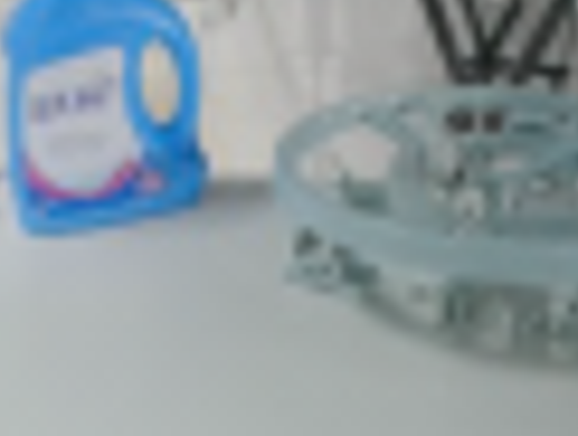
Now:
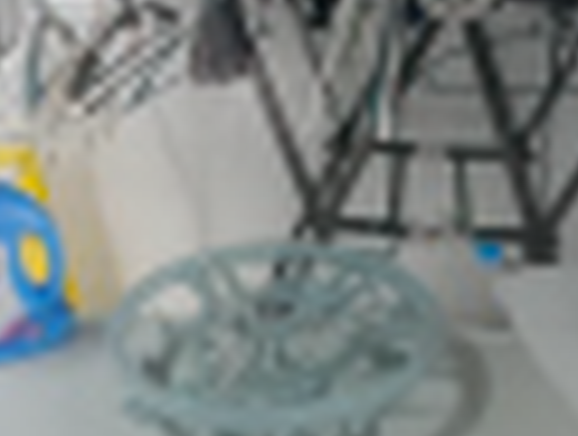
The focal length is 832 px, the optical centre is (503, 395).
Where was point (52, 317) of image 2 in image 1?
[177, 165]
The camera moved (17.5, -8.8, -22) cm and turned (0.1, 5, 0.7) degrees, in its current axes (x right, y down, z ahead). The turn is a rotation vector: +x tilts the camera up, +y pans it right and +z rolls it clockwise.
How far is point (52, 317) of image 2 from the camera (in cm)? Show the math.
In image 1: (177, 165)
Lens distortion: too large to triangulate
Estimated depth ≈ 77.6 cm
